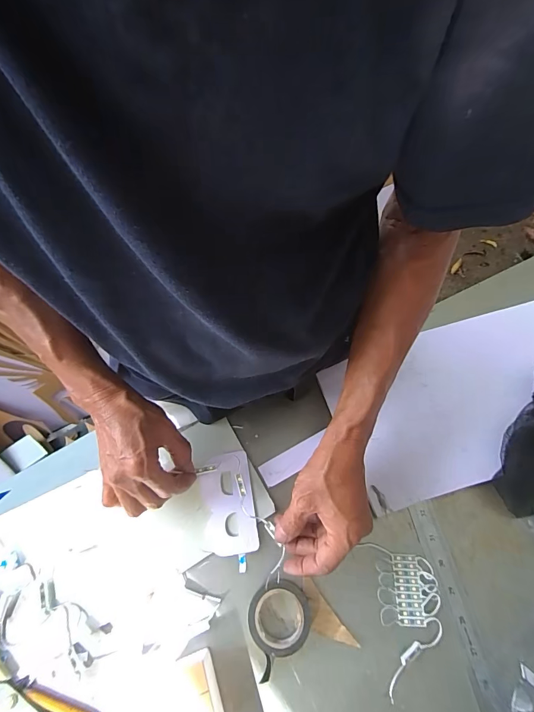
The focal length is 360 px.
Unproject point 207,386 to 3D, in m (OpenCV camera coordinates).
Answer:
(-0.057, 0.029, 0.349)

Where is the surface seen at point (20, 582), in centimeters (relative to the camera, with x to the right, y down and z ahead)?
(-26.0, 23.9, 38.4)

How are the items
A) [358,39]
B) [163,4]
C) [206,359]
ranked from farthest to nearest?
1. [206,359]
2. [358,39]
3. [163,4]

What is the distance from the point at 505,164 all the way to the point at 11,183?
0.949 ft

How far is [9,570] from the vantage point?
38.6 cm

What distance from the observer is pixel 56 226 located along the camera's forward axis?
20.9cm

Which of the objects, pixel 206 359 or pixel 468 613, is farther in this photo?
pixel 468 613

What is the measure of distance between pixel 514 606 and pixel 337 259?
393 millimetres

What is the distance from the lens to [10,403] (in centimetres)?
111.5

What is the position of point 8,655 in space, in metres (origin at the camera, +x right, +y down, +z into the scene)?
(-0.253, 0.294, 0.357)

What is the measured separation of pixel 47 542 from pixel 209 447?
0.201m

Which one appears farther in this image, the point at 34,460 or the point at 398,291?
the point at 34,460

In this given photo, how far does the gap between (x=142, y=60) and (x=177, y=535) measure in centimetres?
41.3

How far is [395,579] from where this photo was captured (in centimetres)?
38.2

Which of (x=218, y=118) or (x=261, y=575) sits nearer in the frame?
(x=218, y=118)

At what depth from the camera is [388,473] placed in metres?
0.424

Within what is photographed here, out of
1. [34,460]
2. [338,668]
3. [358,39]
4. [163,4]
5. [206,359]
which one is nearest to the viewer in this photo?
[163,4]

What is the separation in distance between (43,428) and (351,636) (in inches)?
44.83

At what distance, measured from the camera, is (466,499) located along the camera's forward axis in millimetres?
419

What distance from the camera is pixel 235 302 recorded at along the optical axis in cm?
26.2

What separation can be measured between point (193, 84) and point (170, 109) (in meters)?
0.016

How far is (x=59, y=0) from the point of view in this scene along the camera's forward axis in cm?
13.0

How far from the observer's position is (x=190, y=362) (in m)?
0.320
